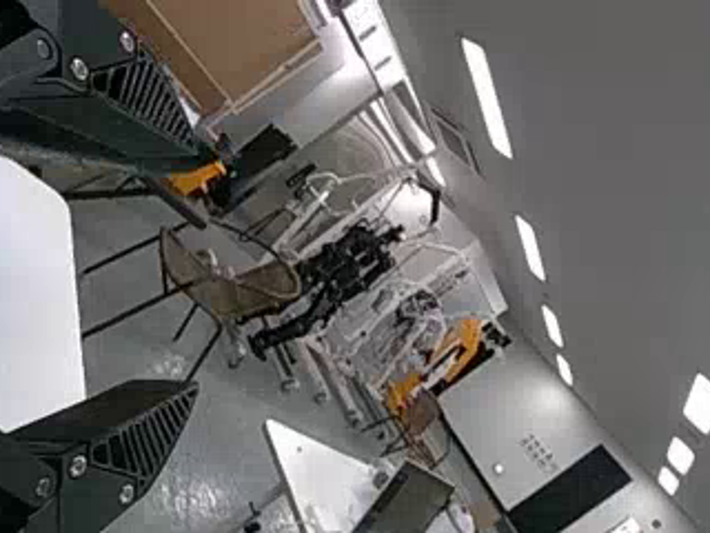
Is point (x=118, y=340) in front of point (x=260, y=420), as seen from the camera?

yes

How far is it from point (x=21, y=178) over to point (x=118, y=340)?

They're about 1.62 m apart.

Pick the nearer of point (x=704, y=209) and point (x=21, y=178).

It looks like point (x=21, y=178) is nearer.

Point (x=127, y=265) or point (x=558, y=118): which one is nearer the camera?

Point (x=127, y=265) is nearer.

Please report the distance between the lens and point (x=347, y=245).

Around 3.33 m.

